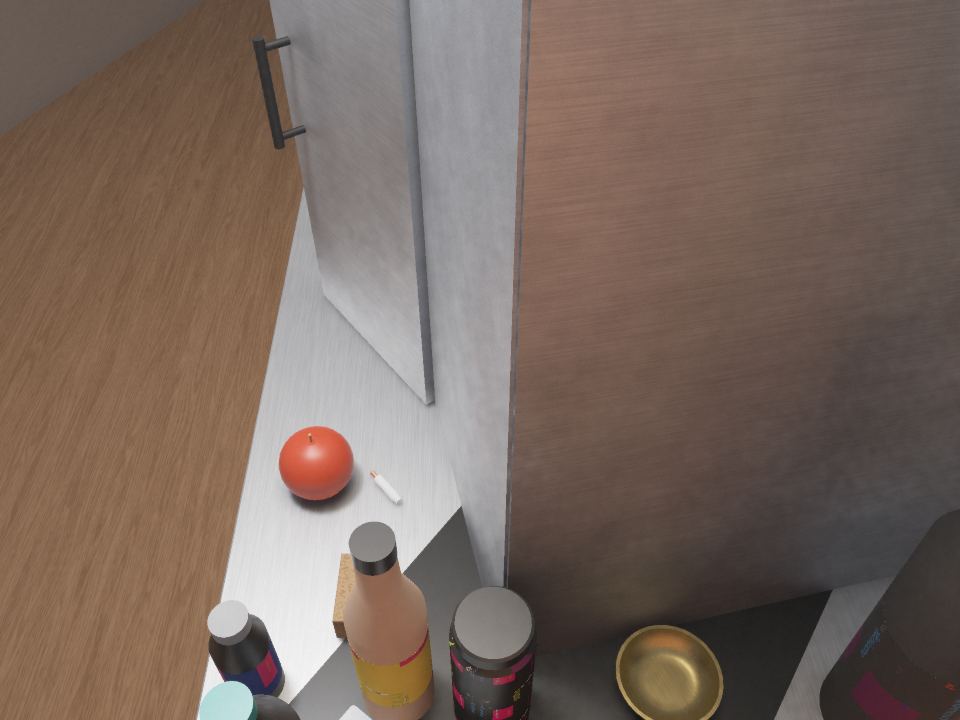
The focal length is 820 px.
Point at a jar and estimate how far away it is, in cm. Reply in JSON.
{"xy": [492, 655], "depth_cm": 55.6}
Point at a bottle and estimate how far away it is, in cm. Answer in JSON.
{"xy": [244, 649], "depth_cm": 62.2}
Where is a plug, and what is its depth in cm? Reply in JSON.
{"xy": [386, 487], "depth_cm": 82.7}
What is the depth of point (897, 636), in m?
0.556
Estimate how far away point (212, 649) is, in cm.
62.7
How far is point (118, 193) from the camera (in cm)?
278.3
